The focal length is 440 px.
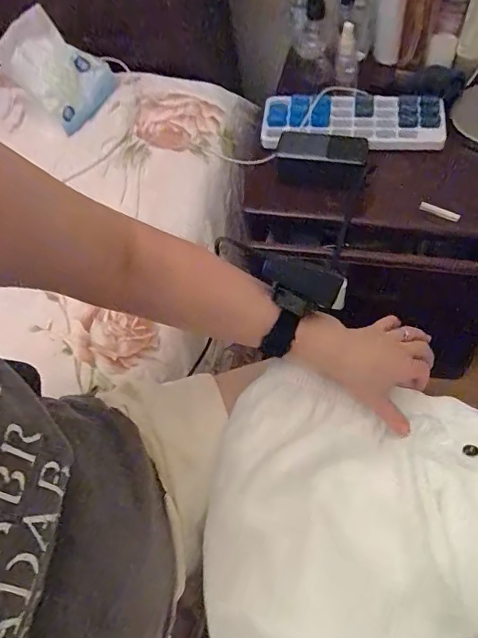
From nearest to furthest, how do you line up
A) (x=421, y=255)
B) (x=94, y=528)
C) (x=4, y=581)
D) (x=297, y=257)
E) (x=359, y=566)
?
(x=4, y=581)
(x=94, y=528)
(x=359, y=566)
(x=421, y=255)
(x=297, y=257)

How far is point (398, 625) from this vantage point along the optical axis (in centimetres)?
34.9

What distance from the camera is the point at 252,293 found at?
412mm

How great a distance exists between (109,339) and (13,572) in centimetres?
40.1

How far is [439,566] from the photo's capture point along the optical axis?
0.364m

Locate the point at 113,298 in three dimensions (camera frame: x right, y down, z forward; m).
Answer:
(-0.099, -0.012, 0.393)

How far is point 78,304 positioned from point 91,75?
0.405 meters

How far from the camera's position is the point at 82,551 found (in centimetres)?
30.7

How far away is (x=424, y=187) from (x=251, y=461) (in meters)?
0.496

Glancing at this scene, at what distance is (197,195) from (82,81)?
273 millimetres

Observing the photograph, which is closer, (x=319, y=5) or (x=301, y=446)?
(x=301, y=446)

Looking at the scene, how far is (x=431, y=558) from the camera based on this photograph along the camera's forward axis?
0.370m

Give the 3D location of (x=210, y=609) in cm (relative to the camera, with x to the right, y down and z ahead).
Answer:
(-2.7, 27.7, 39.5)

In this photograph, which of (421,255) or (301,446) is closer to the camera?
(301,446)

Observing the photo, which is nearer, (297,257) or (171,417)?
(171,417)

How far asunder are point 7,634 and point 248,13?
2.868ft

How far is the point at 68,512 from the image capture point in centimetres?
31.5

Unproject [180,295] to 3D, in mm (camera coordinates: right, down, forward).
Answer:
(-46, -16, 404)

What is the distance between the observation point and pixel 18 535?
238 mm

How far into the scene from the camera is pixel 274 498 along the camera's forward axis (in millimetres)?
416

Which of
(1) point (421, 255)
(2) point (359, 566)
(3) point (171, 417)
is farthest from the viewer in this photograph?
(1) point (421, 255)

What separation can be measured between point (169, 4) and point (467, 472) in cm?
82.9

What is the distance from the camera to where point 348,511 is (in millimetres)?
403
